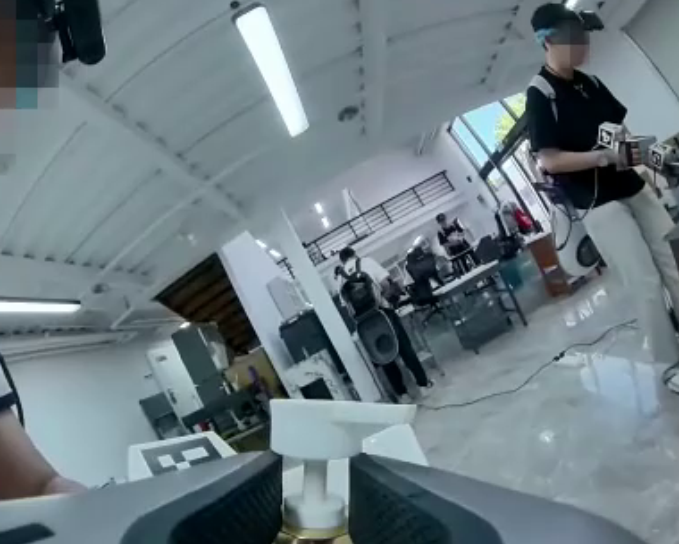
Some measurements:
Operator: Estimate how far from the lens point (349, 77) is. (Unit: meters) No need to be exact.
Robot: 2.4
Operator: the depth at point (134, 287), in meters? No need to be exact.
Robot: 3.1
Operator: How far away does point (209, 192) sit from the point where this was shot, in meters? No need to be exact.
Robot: 2.5
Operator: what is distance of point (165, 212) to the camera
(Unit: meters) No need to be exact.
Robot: 2.6
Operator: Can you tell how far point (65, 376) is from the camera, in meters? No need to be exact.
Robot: 2.4
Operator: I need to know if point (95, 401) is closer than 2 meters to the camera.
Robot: No.
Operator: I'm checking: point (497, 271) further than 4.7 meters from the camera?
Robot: No.
